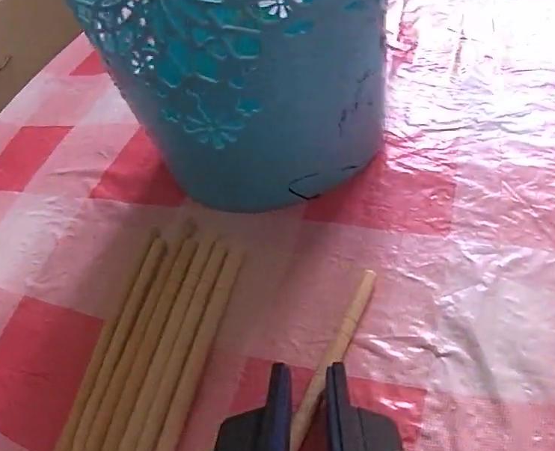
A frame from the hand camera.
measured depth of point [60, 336] (centimetres): 15.9
measured depth of point [185, 366] (centimetres): 14.1
measured depth of point [333, 236] (centimetres): 16.4
measured depth of point [127, 264] (centimetres): 17.7
measured depth of point [366, 199] (centimetres): 17.3
measured depth of point [22, 266] (centimetres): 19.1
